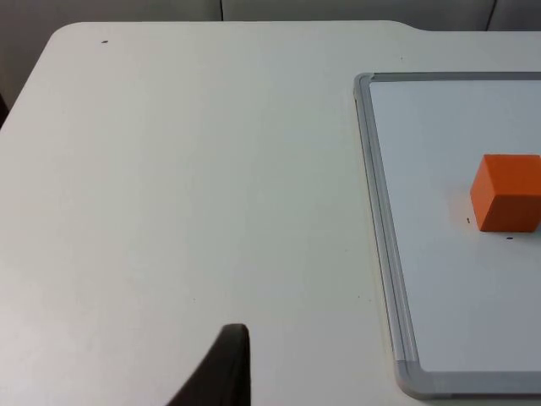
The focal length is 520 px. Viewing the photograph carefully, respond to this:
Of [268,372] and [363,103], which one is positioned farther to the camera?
[363,103]

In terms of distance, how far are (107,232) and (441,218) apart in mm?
315

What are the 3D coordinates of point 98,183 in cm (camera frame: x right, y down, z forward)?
(-17.9, -3.0, 53.3)

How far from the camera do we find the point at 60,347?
41.2cm

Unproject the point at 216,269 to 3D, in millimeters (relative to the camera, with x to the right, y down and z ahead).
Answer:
(-50, 51, 462)

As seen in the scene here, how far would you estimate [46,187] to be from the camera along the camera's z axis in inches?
20.84

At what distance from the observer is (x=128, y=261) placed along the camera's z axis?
467 millimetres

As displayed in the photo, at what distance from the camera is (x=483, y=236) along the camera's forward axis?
0.48 meters

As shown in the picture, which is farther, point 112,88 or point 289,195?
point 112,88

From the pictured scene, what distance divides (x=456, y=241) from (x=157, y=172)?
30.3 cm

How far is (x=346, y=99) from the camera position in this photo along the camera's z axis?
62.2 centimetres

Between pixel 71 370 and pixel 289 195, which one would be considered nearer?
pixel 71 370

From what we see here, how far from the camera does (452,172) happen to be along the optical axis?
0.53 m

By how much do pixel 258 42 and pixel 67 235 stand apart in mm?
375

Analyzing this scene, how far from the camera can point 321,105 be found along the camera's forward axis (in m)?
0.61

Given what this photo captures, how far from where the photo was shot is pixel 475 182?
19.36 inches

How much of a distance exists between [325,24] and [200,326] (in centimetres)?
49.4

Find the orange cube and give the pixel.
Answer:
(507, 193)
